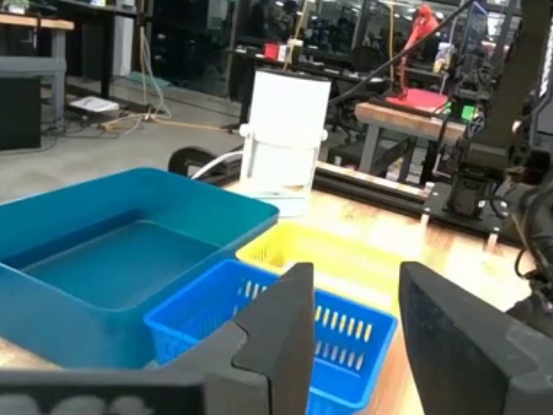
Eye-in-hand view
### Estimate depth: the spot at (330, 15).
143.0 in

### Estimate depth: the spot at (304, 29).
147.5 in

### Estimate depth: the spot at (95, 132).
150.9 in

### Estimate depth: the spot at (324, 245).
19.3 in

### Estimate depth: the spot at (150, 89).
178.3 in

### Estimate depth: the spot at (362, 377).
13.9 in

